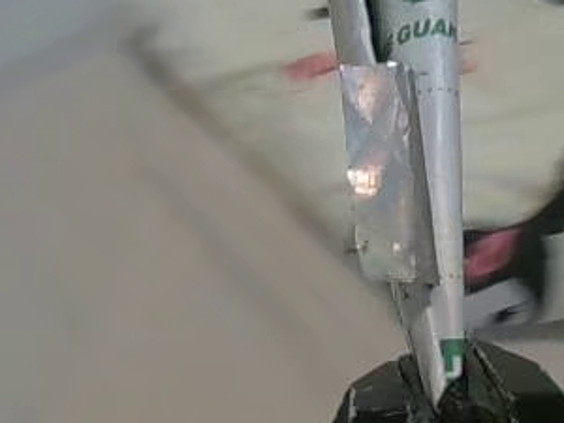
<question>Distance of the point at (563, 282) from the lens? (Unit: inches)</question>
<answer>16.4 inches.</answer>
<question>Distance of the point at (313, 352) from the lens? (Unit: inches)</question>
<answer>19.0 inches.</answer>
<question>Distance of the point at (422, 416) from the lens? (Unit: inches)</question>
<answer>3.2 inches.</answer>
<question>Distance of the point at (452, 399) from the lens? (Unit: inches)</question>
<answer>3.3 inches.</answer>
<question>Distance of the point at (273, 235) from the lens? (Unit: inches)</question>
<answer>22.2 inches.</answer>
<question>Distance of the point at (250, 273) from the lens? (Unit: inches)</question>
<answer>21.4 inches.</answer>
